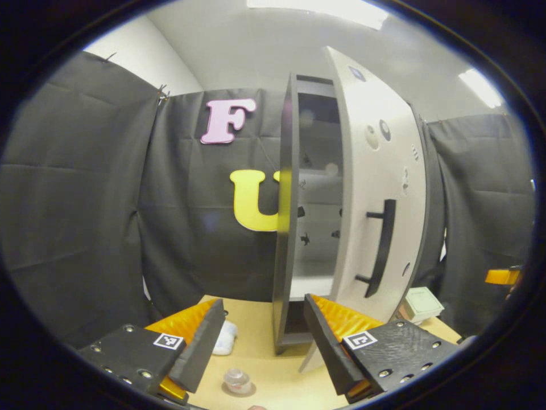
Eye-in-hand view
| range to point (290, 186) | 15.3 inches |
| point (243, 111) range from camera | 36.1 inches |
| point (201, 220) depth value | 34.1 inches |
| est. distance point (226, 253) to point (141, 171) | 28.8 inches |
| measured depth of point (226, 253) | 34.7 inches |
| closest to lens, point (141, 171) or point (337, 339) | point (337, 339) |
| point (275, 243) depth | 35.6 inches |
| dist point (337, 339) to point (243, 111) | 44.0 inches |
